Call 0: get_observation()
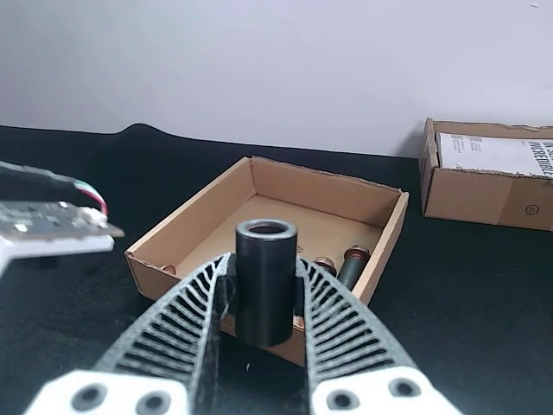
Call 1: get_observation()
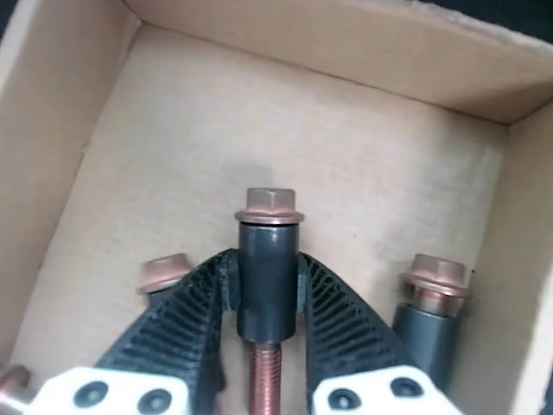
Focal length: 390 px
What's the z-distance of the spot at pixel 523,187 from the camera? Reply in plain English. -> 4.9 inches or so.
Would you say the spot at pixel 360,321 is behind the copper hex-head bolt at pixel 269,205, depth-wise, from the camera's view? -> No
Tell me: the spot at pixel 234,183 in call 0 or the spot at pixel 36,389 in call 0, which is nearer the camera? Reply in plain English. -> The closer one is the spot at pixel 36,389 in call 0.
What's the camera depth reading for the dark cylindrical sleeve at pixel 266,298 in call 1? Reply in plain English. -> 4.7 inches.
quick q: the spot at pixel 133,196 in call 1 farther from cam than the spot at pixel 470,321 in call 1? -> Yes
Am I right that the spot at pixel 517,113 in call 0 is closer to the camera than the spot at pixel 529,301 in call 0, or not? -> No
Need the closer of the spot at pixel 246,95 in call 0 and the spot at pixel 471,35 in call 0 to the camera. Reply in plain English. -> Going with the spot at pixel 471,35 in call 0.
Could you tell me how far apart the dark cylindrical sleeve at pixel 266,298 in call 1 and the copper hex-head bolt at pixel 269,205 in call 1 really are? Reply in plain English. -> Around 1.1 inches, point to point.
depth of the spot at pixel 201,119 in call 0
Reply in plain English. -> Estimated at 19.2 inches.
